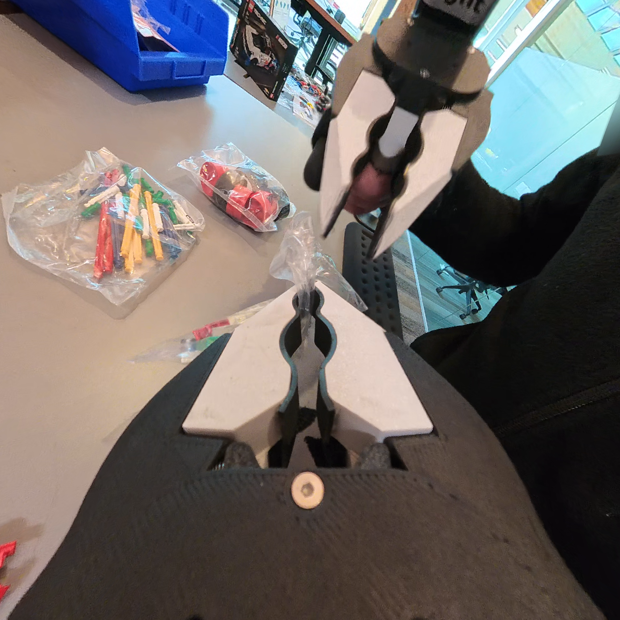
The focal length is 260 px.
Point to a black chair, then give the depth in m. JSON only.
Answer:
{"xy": [462, 286], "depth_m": 2.921}

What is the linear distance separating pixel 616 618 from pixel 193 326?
31.8 cm

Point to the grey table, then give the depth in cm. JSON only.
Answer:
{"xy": [67, 386], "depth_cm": 16.9}

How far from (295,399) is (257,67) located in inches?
77.61

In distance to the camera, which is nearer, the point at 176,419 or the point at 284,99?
the point at 176,419

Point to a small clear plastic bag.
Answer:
(302,251)

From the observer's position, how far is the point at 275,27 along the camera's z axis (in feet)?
4.332

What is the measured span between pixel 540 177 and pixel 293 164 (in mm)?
2590

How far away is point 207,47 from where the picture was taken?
444 mm

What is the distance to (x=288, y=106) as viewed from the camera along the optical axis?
156.6 cm

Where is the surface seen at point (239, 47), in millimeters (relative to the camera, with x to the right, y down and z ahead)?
(-406, -1504, 1489)

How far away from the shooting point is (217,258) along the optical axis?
0.939ft

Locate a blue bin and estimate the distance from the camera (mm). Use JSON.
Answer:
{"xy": [134, 43], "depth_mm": 305}

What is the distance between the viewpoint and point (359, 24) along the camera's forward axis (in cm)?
484.6

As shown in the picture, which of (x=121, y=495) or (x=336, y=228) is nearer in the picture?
(x=121, y=495)

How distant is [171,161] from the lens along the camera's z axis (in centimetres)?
32.7

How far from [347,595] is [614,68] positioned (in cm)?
464.5

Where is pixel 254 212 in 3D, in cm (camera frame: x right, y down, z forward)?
(-6.7, -11.8, 31.3)

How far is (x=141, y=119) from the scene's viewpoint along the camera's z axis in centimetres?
33.8

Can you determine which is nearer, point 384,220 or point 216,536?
point 216,536

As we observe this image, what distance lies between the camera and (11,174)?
21.9 cm
